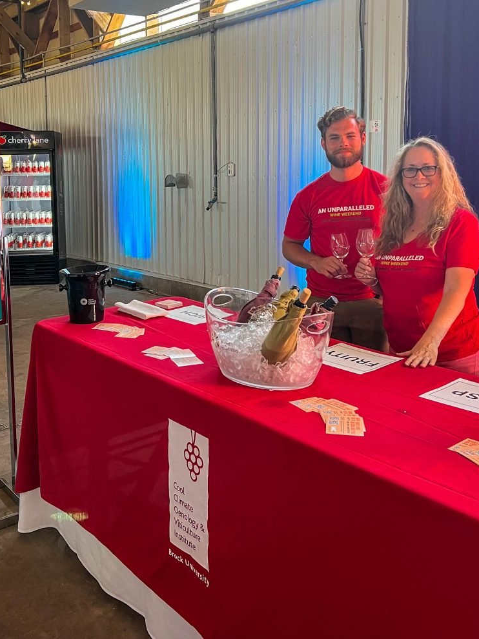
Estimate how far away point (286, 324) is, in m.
1.839
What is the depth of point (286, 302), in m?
1.929
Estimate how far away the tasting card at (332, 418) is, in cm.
171.4
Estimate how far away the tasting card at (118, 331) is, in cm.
268.2
